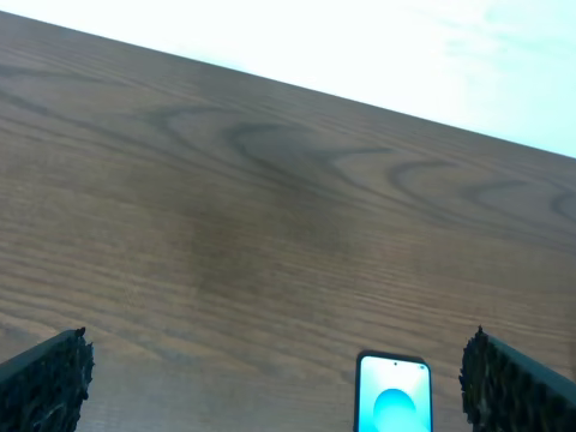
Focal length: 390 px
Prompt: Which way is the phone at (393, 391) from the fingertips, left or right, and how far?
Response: Right 10.8 centimeters.

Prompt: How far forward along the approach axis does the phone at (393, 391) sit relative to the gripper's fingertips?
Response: 19.0 centimeters.

